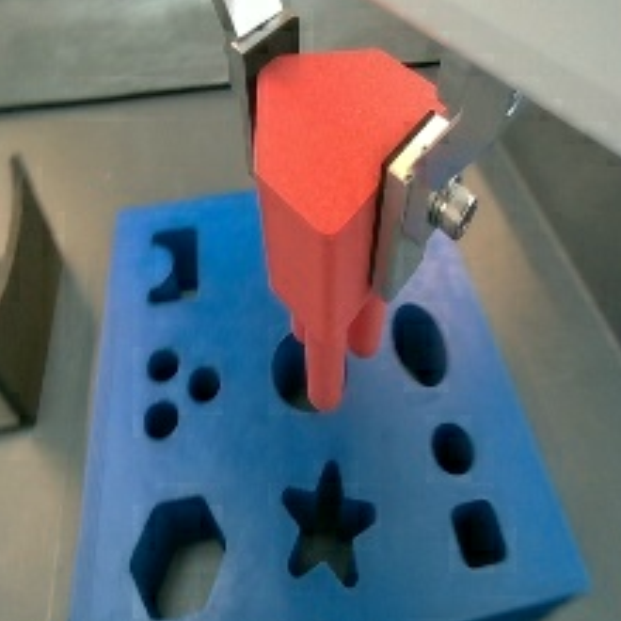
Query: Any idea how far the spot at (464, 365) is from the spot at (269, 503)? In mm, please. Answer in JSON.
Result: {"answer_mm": 121}
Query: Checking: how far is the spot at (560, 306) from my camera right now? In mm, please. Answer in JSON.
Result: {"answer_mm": 334}
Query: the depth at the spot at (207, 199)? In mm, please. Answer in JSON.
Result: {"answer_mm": 312}
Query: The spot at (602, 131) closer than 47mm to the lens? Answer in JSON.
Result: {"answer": false}
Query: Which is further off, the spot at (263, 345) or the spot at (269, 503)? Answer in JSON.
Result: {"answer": "spot at (263, 345)"}
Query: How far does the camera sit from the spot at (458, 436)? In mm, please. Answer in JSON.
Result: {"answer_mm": 233}
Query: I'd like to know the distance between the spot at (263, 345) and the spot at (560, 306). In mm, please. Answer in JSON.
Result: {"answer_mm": 232}
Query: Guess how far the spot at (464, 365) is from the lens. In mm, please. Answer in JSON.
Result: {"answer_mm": 247}
